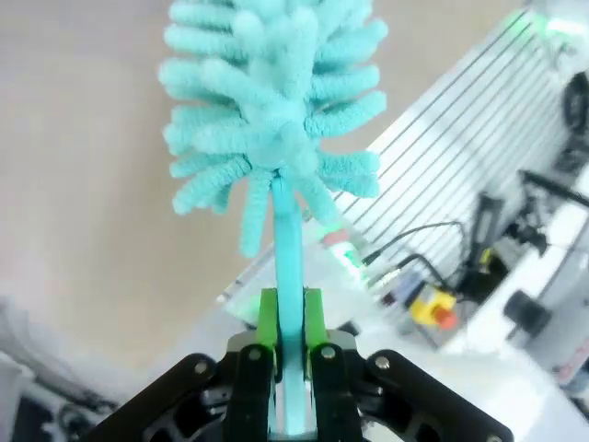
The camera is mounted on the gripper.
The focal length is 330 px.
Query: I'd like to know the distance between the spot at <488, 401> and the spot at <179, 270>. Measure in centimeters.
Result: 31.7
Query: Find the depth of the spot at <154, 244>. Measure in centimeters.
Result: 29.5
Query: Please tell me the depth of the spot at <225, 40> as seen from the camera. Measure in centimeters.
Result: 8.8
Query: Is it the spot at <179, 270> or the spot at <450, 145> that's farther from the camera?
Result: spot at <450, 145>
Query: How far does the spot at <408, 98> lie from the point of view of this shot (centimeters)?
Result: 31.6
